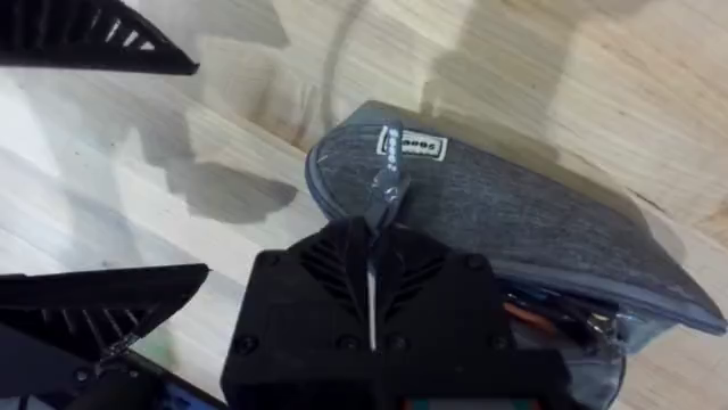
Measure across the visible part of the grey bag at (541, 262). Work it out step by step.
Actual size ≈ 22.5 cm
Edge pixels: (346, 120), (648, 341)
Apparent size = √((648 − 346)² + (341 − 120)²) = 374 px
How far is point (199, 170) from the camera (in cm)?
31.6
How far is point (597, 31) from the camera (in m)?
0.22
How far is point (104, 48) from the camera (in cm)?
16.2
